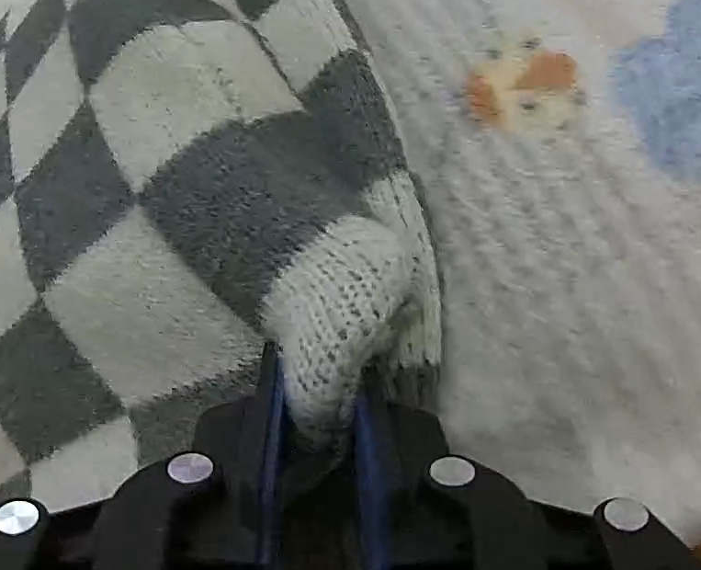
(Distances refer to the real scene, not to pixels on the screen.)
[request] Straight-line distance, pixel [530, 425] to pixel [334, 108]?
[reply] ~10.6 centimetres
[request] Estimate depth: the patterned blanket at [636, 138].
[reply] ~13.4 centimetres
